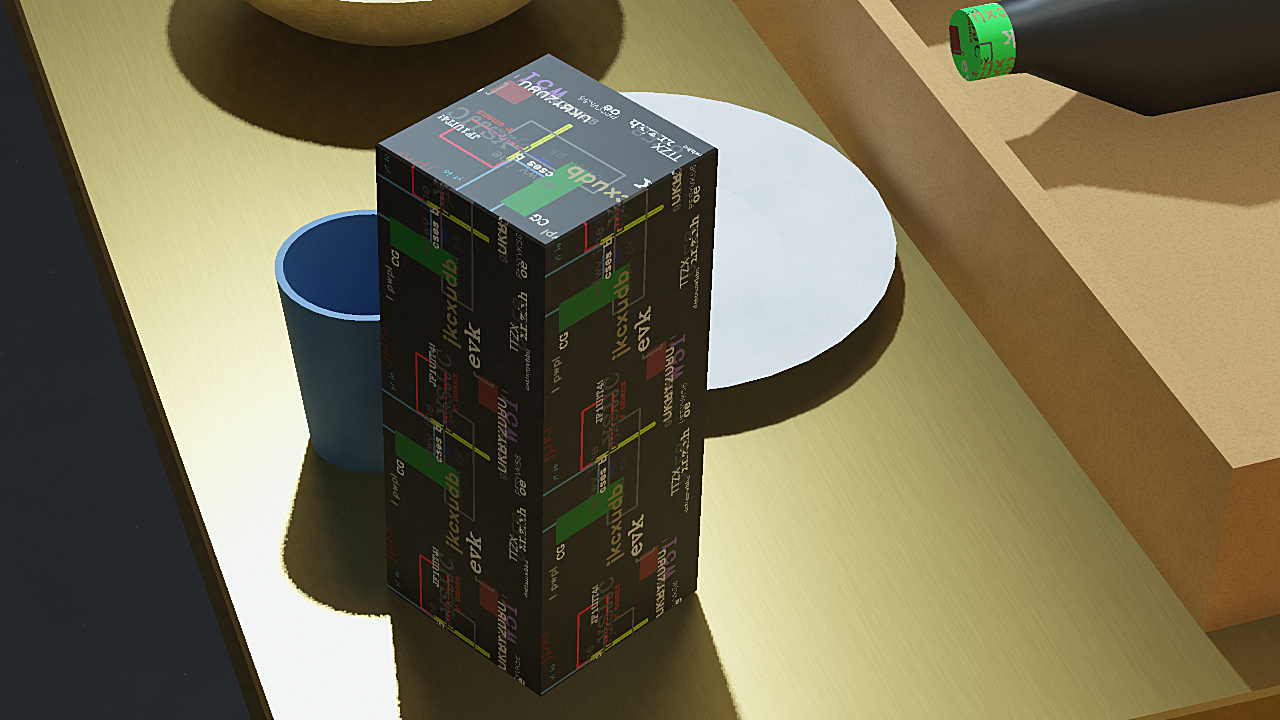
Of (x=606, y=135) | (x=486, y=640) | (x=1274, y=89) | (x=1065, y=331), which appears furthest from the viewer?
(x=1274, y=89)

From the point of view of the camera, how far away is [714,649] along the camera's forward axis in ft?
3.805

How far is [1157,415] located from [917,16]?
356 millimetres

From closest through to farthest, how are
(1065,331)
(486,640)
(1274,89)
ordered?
(486,640) → (1065,331) → (1274,89)

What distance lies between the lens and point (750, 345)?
127.7cm

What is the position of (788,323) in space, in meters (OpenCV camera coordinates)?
(0.057, -0.014, 1.289)

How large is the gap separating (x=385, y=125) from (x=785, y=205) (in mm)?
177

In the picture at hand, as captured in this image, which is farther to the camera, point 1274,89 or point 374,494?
point 1274,89

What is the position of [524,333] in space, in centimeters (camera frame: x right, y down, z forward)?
(-3.6, -0.8, 105.0)

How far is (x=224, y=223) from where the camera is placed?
1349 millimetres

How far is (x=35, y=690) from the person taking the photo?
7.799ft

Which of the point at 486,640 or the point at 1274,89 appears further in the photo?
the point at 1274,89

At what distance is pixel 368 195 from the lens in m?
1.367

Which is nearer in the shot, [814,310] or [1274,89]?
[814,310]

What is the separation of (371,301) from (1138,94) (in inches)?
13.77

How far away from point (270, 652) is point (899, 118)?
355 millimetres

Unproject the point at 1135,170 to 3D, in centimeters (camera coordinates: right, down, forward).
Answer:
(20.5, -7.9, 139.0)

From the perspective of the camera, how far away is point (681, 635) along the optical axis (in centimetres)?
116.5

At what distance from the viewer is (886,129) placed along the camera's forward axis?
4.440 feet

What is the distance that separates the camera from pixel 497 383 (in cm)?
107.3

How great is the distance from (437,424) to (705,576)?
5.24 inches

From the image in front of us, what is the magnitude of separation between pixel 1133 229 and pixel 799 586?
26.0cm

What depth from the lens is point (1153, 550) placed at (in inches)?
47.17
